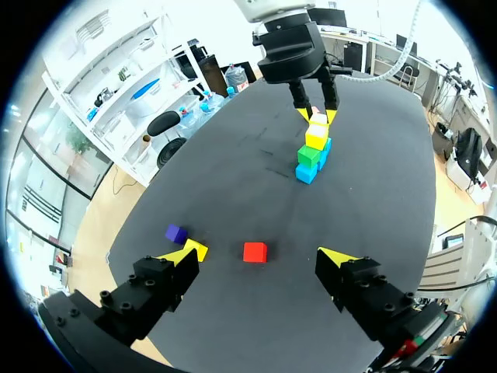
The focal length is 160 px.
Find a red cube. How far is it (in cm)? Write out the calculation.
Location: (255, 251)
Edge pixels: (255, 242), (255, 263)
Apparent span = 263 − 242 = 21 px
Actual span ≈ 3.1 cm
Distance = focal length × actual span / apparent span = 160 × 3.1 / 21 = 23.6 cm
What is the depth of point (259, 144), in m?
0.38
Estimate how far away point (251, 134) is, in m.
0.40
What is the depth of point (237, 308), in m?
0.22
